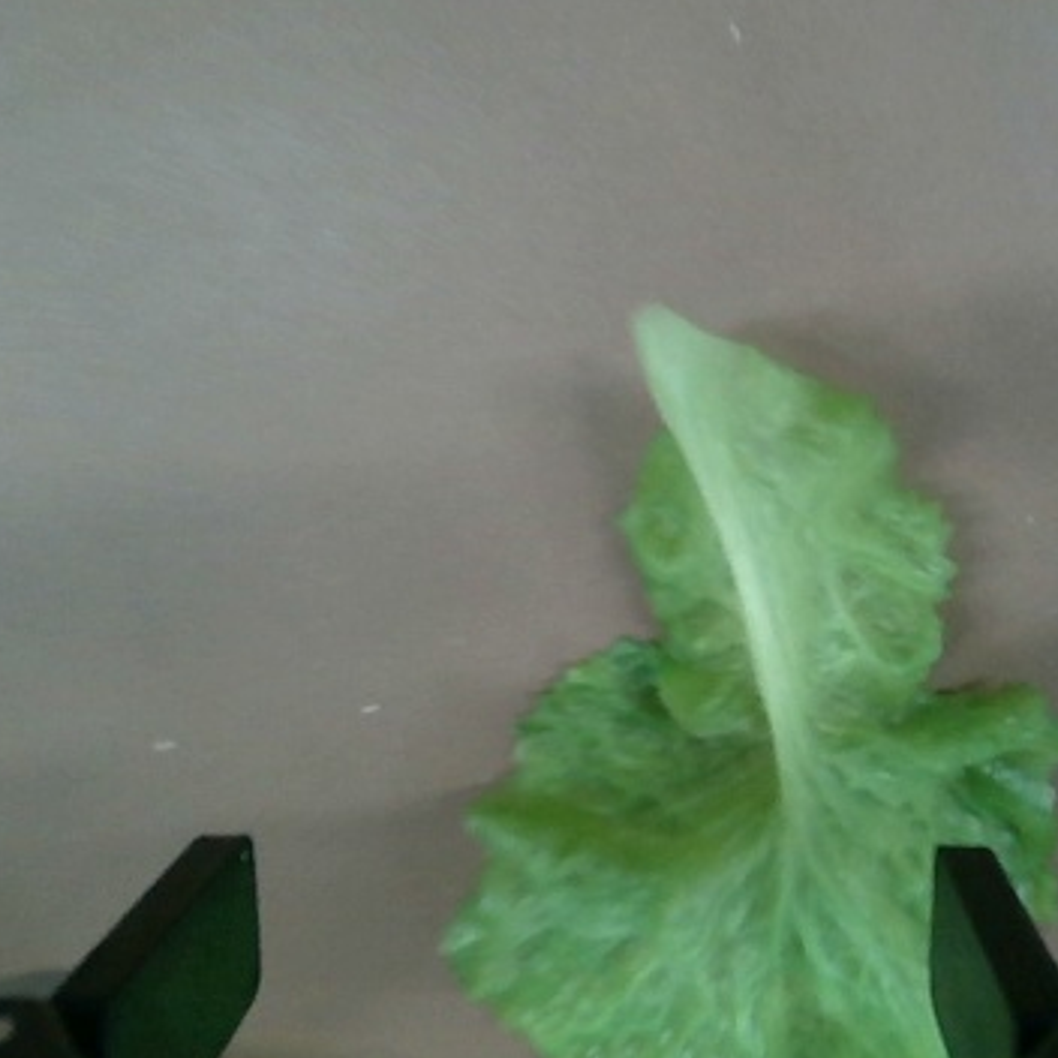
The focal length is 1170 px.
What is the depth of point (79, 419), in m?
0.221
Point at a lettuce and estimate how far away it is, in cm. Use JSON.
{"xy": [722, 810], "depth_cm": 21.1}
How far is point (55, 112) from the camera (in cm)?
21.3
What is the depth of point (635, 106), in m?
0.208
